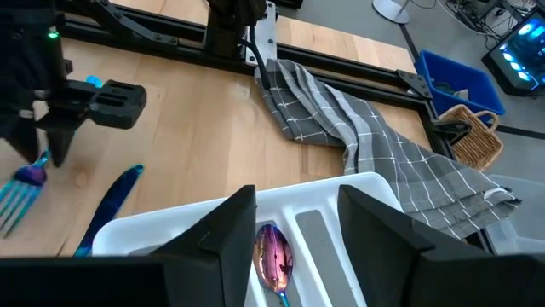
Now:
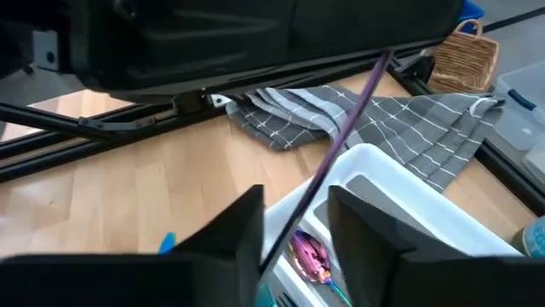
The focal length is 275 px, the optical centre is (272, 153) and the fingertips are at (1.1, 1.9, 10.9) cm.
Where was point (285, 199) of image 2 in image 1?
[277, 191]
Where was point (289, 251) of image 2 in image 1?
[258, 247]
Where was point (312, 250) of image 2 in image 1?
[282, 254]
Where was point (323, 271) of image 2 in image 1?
[282, 279]
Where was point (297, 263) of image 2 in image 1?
[260, 263]
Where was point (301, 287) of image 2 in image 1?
[257, 293]
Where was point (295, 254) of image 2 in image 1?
[262, 252]
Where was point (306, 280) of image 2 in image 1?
[262, 284]
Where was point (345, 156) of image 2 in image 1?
[354, 177]
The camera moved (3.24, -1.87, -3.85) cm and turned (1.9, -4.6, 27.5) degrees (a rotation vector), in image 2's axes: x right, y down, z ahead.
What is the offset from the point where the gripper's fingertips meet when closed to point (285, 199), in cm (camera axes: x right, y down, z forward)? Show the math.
Match in image 1: (277, 191)
Lens distortion: small
Without the rotation = (277, 191) rotated by (-1.9, 4.6, -27.5) degrees = (318, 188)
Disparity in x = 318 - 285 = 33 px
Pixels from centre = 318 - 272 = 46 px
Depth = (focal length * move right - pixels from centre * move ahead) / disparity = (275 * 3.24 - 46 * (-3.85)) / 33 = (891 - (-177.1)) / 33 = 1068.1 / 33 = 32.4 cm
Right of the camera = (x - centre x) * depth / focal length = (285 - 272) * 32.4 / 275 = 1.5 cm
Down from the camera = (y - centre y) * depth / focal length = (199 - 153) * 32.4 / 275 = 5.4 cm
From the fingertips = (right, down, depth) - fingertips = (1.5, 5.4, 32.4) - (1.1, 1.9, 10.9) = (0.4, 3.5, 21.5) cm
Between the fingers? no
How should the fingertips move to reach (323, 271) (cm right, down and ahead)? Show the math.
Match in image 1: (282, 279)
Lens distortion: small
Without the rotation = (282, 279) rotated by (-1.9, 4.6, -27.5) degrees = (365, 267)
Disparity in x = 365 - 323 = 42 px
Pixels from centre = 365 - 272 = 93 px
Depth = (focal length * move right - pixels from centre * move ahead) / disparity = (275 * 3.24 - 93 * (-3.85)) / 42 = (891 - (-358.05)) / 42 = 1249.05 / 42 = 29.7 cm
Right of the camera = (x - centre x) * depth / focal length = (323 - 272) * 29.7 / 275 = 5.5 cm
Down from the camera = (y - centre y) * depth / focal length = (271 - 153) * 29.7 / 275 = 12.7 cm
From the fingertips = (right, down, depth) - fingertips = (5.5, 12.7, 29.7) - (1.1, 1.9, 10.9) = (4.4, 10.8, 18.8) cm
Between the fingers? no
